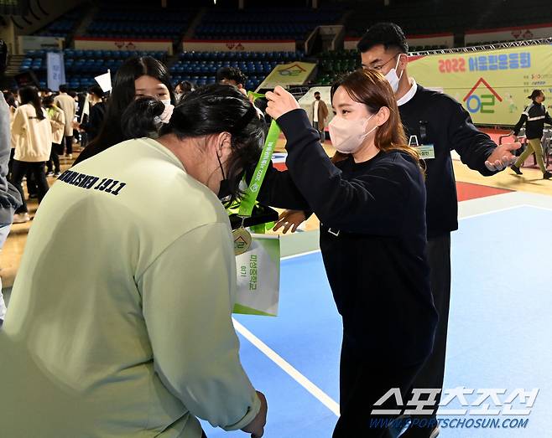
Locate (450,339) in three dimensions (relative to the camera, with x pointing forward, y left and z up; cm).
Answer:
(326, -110, -76)

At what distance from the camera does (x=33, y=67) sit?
21.0m

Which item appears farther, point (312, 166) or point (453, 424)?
point (453, 424)

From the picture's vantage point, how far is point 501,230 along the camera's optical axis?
551cm

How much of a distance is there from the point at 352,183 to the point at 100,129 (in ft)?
3.71

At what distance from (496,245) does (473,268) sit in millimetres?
734

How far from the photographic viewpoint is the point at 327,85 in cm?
1820

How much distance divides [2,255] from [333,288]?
4.43 meters

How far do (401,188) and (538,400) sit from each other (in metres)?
1.73

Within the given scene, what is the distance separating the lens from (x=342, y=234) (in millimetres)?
1658

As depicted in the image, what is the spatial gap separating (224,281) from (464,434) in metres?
1.94

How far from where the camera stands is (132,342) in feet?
3.12

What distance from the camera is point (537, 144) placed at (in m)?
8.66

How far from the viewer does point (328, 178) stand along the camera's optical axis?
57.0 inches

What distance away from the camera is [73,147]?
14.9m

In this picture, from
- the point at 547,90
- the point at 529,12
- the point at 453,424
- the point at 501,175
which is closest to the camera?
the point at 453,424

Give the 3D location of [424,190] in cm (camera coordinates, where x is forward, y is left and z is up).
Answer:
(163, -47, 9)

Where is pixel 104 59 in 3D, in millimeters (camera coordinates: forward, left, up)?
(22531, 7478, 6948)

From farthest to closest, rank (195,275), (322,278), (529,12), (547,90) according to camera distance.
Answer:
(529,12), (547,90), (322,278), (195,275)

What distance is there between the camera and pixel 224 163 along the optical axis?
1.10 m

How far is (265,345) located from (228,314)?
7.82 ft

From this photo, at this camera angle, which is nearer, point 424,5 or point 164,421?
point 164,421

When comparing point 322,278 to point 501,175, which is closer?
point 322,278
